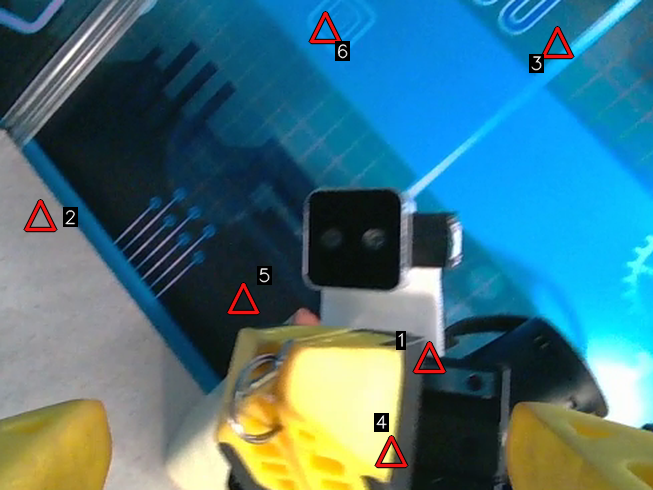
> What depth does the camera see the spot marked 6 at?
about 73.0 cm
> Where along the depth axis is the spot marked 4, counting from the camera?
about 13.1 cm
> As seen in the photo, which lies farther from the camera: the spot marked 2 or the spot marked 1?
the spot marked 2
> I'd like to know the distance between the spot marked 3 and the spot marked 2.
about 72.0 cm
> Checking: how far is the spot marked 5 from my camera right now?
about 76.5 cm
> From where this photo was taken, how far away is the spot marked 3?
about 67.5 cm
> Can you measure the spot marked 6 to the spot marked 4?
about 69.9 cm
